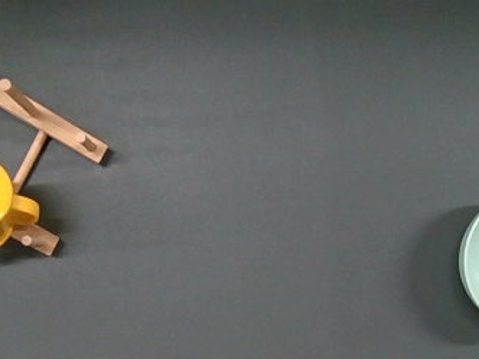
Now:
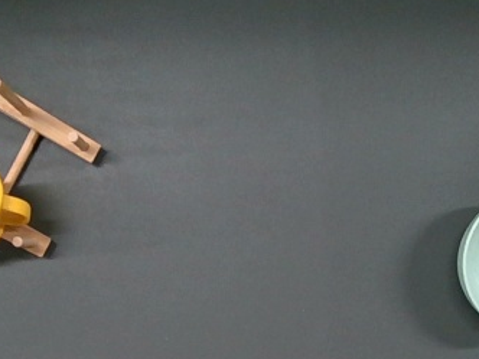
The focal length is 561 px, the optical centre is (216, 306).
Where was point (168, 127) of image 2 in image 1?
[173, 128]
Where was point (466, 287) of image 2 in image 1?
[468, 285]
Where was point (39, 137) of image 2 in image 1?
[47, 138]
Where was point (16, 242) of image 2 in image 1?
[25, 241]
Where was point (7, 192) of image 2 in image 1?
[17, 192]
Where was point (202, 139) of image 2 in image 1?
[207, 139]
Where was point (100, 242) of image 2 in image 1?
[107, 241]
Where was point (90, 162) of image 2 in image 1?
[97, 162]
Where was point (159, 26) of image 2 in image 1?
[164, 29]
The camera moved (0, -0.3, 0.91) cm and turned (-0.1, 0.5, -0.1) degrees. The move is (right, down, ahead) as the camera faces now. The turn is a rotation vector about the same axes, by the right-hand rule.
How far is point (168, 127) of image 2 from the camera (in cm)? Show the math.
Match in image 1: (173, 128)
Lens distortion: small
Corrected for the turn = (173, 128) rotated by (0.1, -0.5, 0.1) degrees = (168, 127)
Disparity in x = 168 − 168 = 0 px, too small to triangulate
Depth ≈ 52.7 cm
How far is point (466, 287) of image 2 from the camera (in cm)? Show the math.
Match in image 1: (468, 285)
Lens distortion: small
Corrected for the turn = (468, 285) rotated by (0.1, -0.5, 0.1) degrees = (462, 285)
Disparity in x = 462 − 466 = -4 px, too small to triangulate
Depth ≈ 49.1 cm
